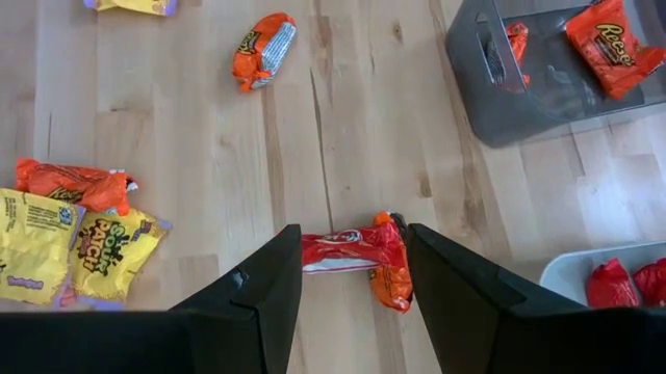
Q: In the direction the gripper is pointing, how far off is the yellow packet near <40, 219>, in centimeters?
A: 11.6 centimeters
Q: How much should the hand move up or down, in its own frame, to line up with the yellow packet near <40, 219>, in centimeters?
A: 5.1 centimeters down
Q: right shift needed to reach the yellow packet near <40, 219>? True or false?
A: False
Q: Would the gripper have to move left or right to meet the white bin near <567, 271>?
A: Right
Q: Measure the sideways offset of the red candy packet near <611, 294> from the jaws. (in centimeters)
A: 20.5 centimeters to the right
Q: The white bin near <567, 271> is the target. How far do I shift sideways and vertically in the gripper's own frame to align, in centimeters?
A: 18.3 centimeters to the right, 10.8 centimeters down
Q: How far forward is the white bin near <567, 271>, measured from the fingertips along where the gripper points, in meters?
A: 0.137 meters
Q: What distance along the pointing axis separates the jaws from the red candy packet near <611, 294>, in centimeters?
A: 11.7 centimeters
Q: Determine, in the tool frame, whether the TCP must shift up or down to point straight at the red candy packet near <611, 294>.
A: Down
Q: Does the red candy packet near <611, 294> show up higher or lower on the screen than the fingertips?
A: Lower
